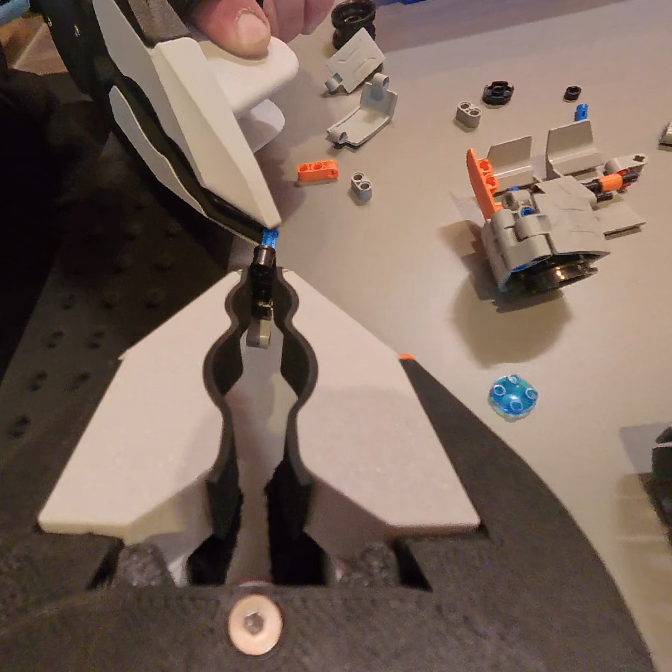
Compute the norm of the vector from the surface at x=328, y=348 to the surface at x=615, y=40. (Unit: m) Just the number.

0.312

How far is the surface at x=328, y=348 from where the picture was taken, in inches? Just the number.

3.9

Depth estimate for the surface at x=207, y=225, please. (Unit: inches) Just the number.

8.8

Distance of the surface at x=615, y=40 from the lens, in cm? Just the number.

29.2

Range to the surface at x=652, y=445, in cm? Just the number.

18.3

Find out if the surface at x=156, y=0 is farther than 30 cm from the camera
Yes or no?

no

